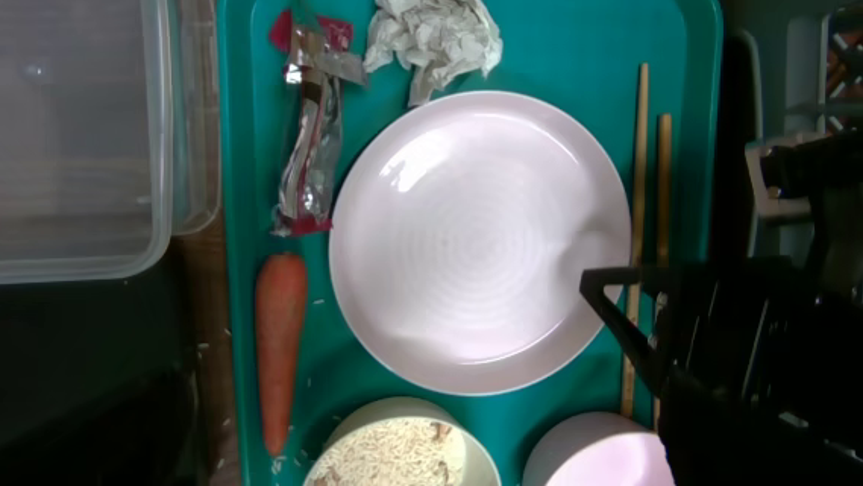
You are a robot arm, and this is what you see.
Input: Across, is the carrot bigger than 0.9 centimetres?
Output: yes
